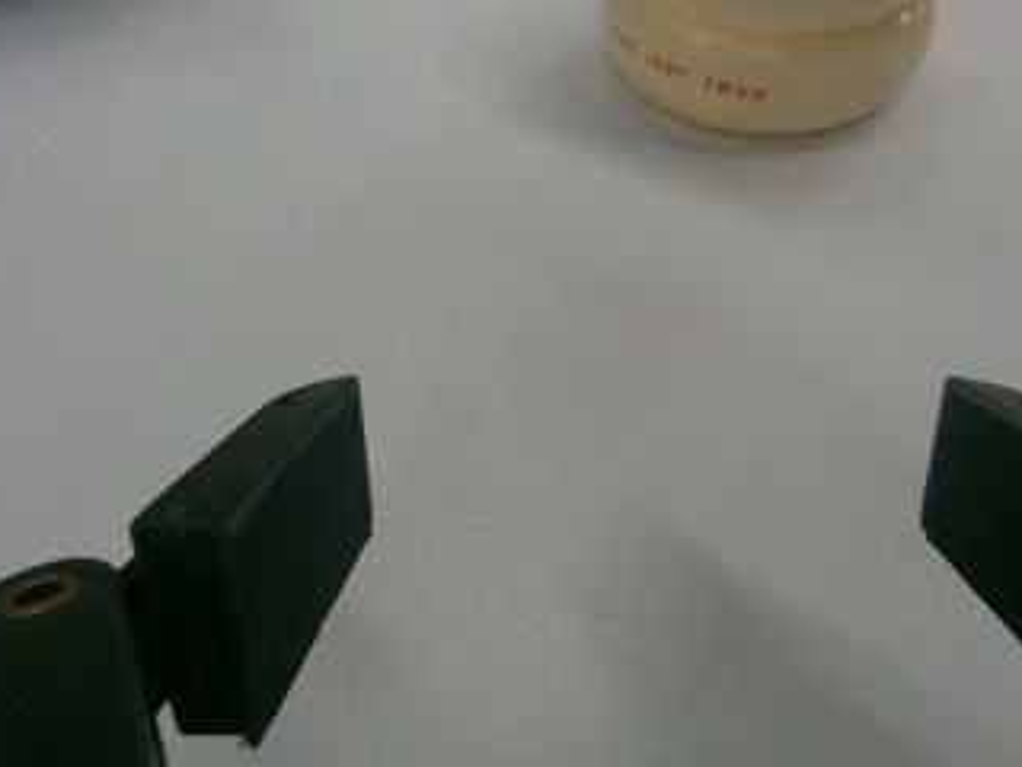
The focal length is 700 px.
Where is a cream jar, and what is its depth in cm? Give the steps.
Location: (768, 59)
Edge pixels: (617, 68), (915, 68)
Apparent size = 915 − 617 = 298 px
True size ≈ 8.7 cm
Distance = focal length × true size ÷ apparent size = 700 × 8.7 ÷ 298 = 20.4 cm
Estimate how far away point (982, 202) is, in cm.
19.5
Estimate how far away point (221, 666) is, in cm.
6.5
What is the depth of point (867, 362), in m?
0.17
